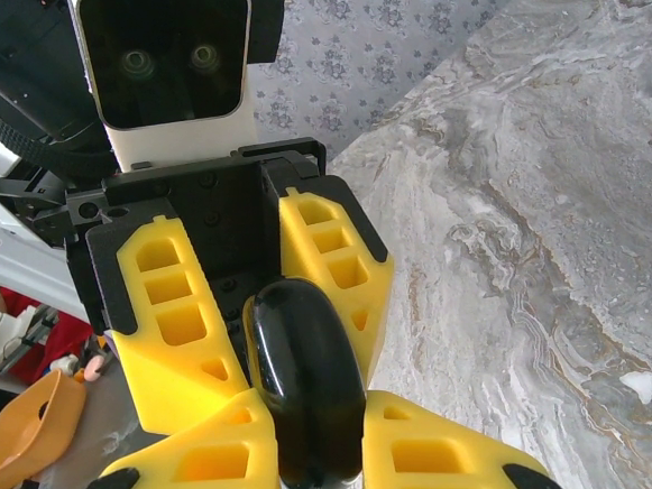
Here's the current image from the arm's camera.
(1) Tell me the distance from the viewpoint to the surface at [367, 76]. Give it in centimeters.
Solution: 72.2 cm
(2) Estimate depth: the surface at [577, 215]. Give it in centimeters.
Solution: 39.0 cm
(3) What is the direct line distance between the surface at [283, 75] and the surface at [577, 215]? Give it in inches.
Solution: 18.8 in
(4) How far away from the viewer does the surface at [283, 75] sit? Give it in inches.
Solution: 27.0 in
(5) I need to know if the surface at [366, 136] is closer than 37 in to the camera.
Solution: yes
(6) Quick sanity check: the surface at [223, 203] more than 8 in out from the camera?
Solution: no
